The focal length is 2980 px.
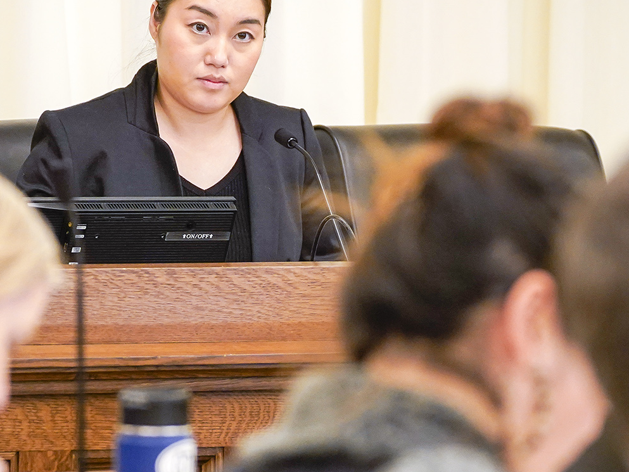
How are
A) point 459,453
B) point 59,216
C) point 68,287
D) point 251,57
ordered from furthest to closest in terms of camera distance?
point 251,57 > point 59,216 > point 68,287 > point 459,453

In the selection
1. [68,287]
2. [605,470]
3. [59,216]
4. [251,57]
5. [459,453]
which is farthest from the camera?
[251,57]

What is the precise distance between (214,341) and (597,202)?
3.68 meters

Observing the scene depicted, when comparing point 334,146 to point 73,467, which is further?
point 334,146

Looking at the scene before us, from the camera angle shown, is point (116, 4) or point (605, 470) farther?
point (116, 4)

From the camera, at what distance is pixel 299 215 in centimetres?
785

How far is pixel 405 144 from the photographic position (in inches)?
297

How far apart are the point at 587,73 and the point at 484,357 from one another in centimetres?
762

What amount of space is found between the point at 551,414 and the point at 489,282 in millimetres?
177

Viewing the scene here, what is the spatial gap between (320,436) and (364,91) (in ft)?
24.5

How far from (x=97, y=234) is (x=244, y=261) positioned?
1.35 metres

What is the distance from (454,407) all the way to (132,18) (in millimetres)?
7132

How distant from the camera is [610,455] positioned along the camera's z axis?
169 inches

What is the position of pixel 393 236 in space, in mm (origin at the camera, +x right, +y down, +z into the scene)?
(55, 0, 2085)

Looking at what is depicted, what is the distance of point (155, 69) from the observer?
796 centimetres

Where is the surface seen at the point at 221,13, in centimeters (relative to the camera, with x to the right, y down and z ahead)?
(-23, -56, 752)

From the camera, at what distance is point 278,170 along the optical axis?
7.85m

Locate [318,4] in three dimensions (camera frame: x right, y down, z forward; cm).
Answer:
(1, -70, 907)

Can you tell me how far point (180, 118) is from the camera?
778cm

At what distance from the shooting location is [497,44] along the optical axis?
9.44 meters

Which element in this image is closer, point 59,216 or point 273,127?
point 59,216

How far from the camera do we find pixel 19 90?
8800mm

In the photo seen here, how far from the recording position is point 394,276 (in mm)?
2067
